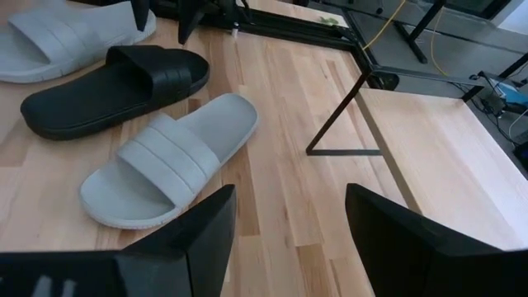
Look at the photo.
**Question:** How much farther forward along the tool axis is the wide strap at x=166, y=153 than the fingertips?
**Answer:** 7.1 in forward.

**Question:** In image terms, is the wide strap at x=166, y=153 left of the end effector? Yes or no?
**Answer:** Yes

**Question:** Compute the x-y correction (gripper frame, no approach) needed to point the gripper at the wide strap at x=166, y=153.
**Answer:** 5.0 in left; 2.1 in down.

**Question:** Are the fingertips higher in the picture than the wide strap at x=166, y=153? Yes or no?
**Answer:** No.

